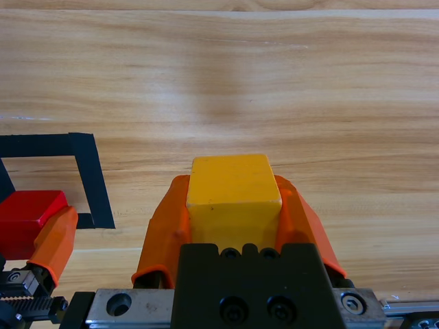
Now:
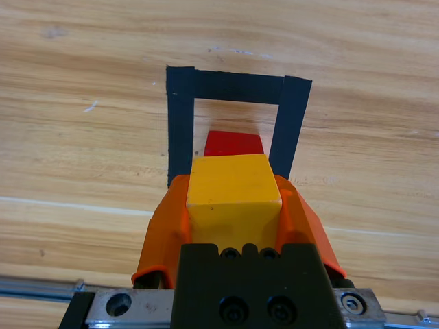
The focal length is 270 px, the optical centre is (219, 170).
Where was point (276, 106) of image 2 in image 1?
[73, 157]
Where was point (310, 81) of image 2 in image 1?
[91, 135]
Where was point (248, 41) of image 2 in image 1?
[25, 109]
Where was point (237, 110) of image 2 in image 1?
[42, 163]
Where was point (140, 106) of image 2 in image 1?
out of view
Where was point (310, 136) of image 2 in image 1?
[113, 177]
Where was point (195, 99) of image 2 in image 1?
[2, 158]
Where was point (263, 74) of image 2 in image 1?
[49, 133]
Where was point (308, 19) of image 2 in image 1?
[66, 88]
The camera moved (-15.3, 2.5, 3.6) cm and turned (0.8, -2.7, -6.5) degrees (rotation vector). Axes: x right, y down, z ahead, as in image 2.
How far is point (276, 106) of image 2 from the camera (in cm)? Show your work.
In image 1: (73, 157)
Lens distortion: small
With the camera's turn undone = (73, 157) rotated by (-0.8, 2.7, 6.5) degrees = (91, 146)
Disparity in x = 91 − 276 = -185 px
Pixels from centre = 91 − 219 = -128 px
Depth = (focal length × move right − pixels from centre × move ahead) / disparity = (270 × (-15.3) − (-128) × 3.6) / (-185) = (-4131 − (-460.8)) / (-185) = -3670.2 / (-185) = 19.8 cm
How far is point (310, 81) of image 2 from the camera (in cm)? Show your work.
In image 1: (91, 135)
Lens distortion: small
With the camera's turn undone = (91, 135) rotated by (-0.8, 2.7, 6.5) degrees = (111, 126)
Disparity in x = 111 − 310 = -199 px
Pixels from centre = 111 − 219 = -108 px
Depth = (focal length × move right − pixels from centre × move ahead) / disparity = (270 × (-15.3) − (-108) × 3.6) / (-199) = (-4131 − (-388.8)) / (-199) = -3742.2 / (-199) = 18.8 cm
